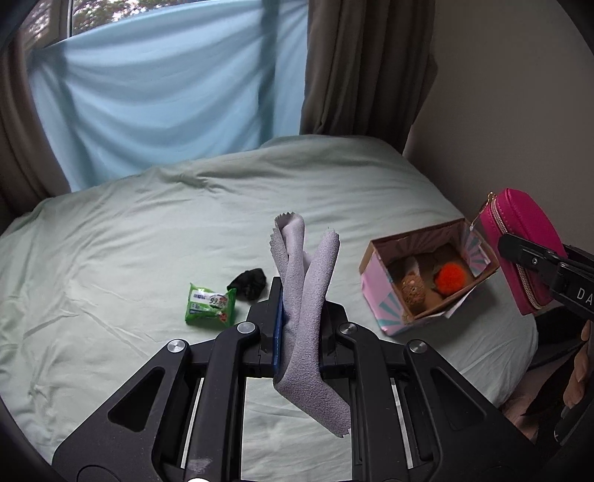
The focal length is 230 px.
What depth does the camera see the surface at (260, 38) at?
654 millimeters
Could you estimate how far the box at (379, 282) is from the camera?
386 millimeters
Distance from camera to the orange pom-pom at (450, 279): does it exceed 200 millimeters? (Y/N)
Y
Tell which is farther away: the surface at (443, 309) or the brown plush toy at (413, 288).
the brown plush toy at (413, 288)
I'm checking: the surface at (232, 171) further than 400 millimeters from the camera? (Y/N)
Y
Can you tell how far the surface at (378, 283) is from the camera?
390 millimeters
